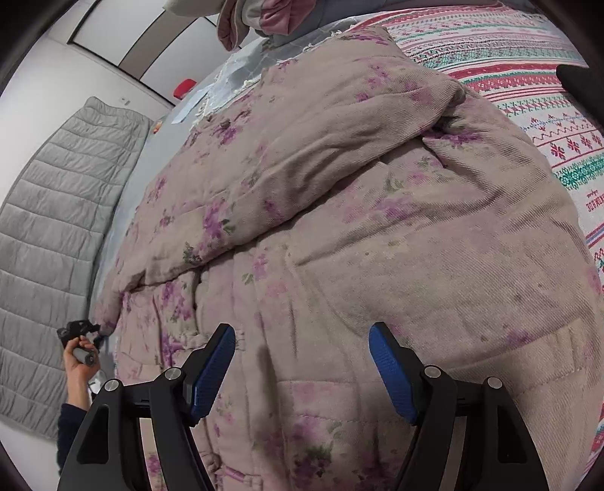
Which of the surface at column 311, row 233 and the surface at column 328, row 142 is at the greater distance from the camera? the surface at column 311, row 233
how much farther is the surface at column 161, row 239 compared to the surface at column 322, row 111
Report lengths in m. around 0.107 m
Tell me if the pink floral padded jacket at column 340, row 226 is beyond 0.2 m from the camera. nope
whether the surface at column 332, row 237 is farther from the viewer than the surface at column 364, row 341 yep
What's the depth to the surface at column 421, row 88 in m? around 0.106 m
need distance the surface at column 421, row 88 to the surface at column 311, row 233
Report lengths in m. around 0.130 m
